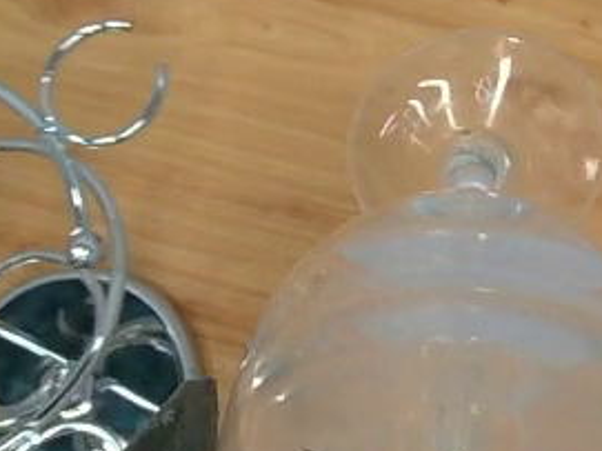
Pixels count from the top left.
[request] At what distance from the camera does the surface at (327, 78) appear? Give it in m.
[reply] 0.602
[request] Can you estimate how far the surface at (305, 87) is from the surface at (245, 252)? Give it in m.
[reply] 0.111
[request] is the surface at (245, 252) nearer to camera compared to the surface at (167, 447)
True or false?
[reply] false
